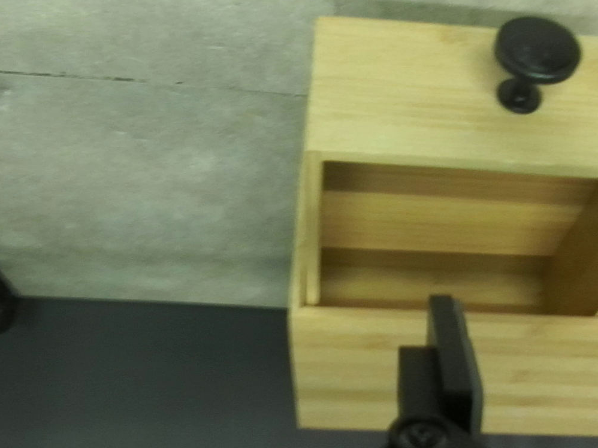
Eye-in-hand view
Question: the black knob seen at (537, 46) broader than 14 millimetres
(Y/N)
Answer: Y

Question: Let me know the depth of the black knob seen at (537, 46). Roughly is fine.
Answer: It's 9 inches away.

